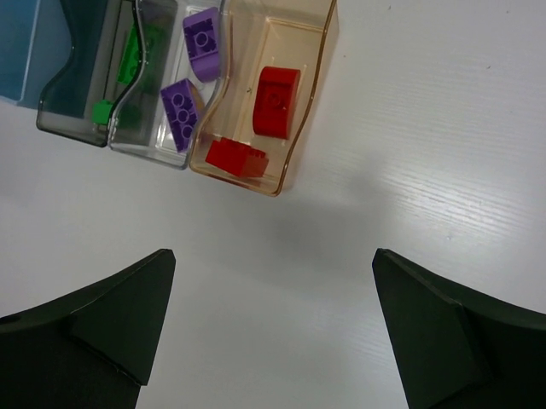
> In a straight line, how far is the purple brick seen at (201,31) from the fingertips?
24.9 centimetres from the fingertips.
